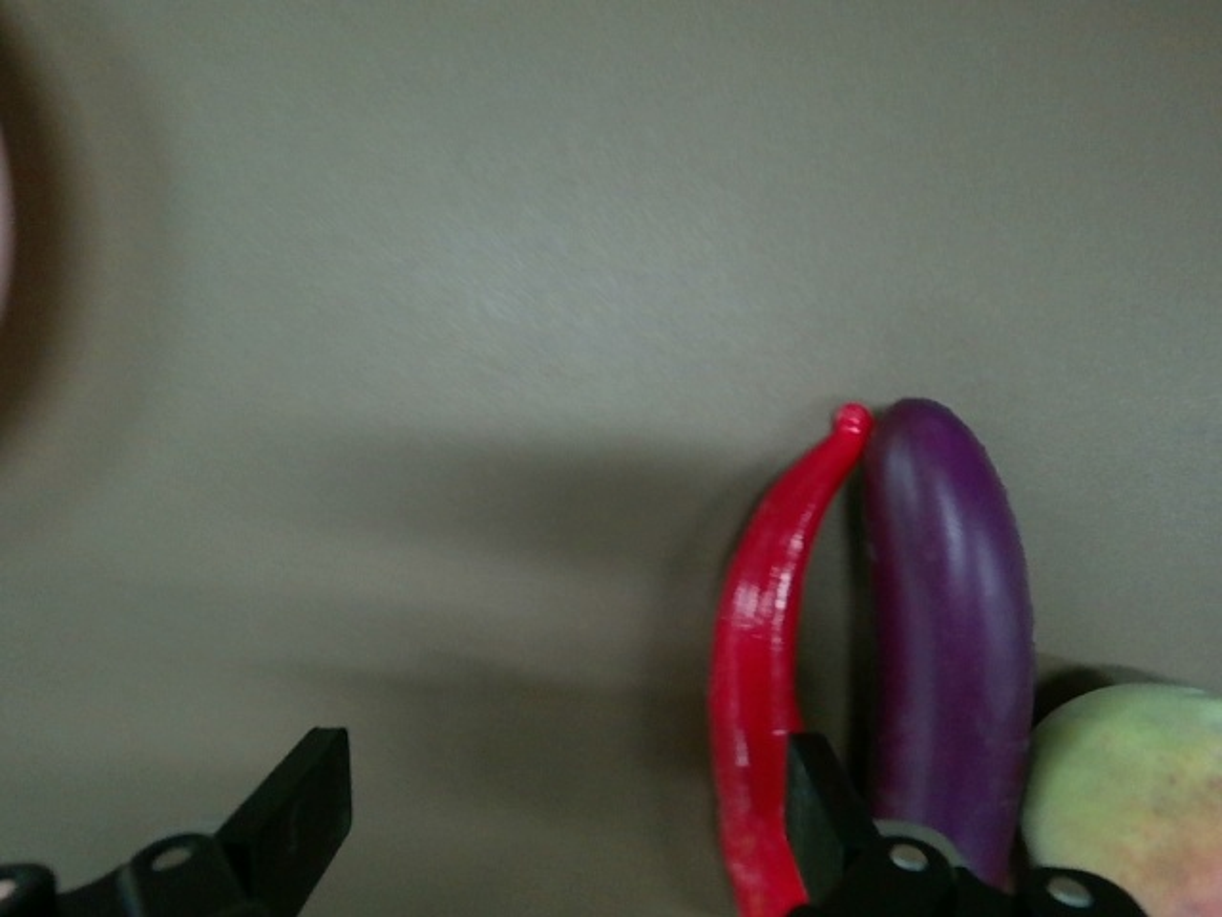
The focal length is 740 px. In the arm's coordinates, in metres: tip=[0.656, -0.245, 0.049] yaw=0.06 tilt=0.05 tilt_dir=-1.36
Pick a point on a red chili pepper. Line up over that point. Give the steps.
Red chili pepper: at (753, 692)
Spot straight below the gripper: (580, 650)
Gap right in the picture: about 0.048 m
Gap up in the picture: about -0.005 m
Picture right, in the arm's axes = (cos(yaw), sin(yaw)) = (cos(0.06), sin(0.06)) = (0.998, 0.060)
Picture up, in the arm's axes = (-sin(yaw), cos(yaw)) = (-0.060, 0.998)
Move = gap right * picture right + gap up * picture up = 0.048 * (0.998, 0.060) + (-0.005) * (-0.060, 0.998) = (0.048, -0.002) m
Goal = tip + move = (0.656, -0.245) + (0.048, -0.002) = (0.704, -0.247) m
Length of the move = sqrt(0.048^2 + (-0.002)^2) = 0.048 m
Lined up to begin with (within 0.02 m)? 0.048 >= 0.02, so no
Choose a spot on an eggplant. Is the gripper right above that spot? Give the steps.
Eggplant: at (948, 564)
Spot straight below the gripper: (580, 650)
Gap right in the picture: about 0.096 m
Gap up in the picture: about 0.032 m
Picture right, in the arm's axes = (cos(yaw), sin(yaw)) = (cos(0.06), sin(0.06)) = (0.998, 0.060)
Picture up, in the arm's axes = (-sin(yaw), cos(yaw)) = (-0.060, 0.998)
Move = gap right * picture right + gap up * picture up = 0.096 * (0.998, 0.060) + 0.032 * (-0.060, 0.998) = (0.094, 0.038) m
Goal = tip + move = (0.656, -0.245) + (0.094, 0.038) = (0.750, -0.207) m
Length of the move = sqrt(0.094^2 + 0.038^2) = 0.101 m
Lined up (within 0.02 m)? 0.101 >= 0.02, so no
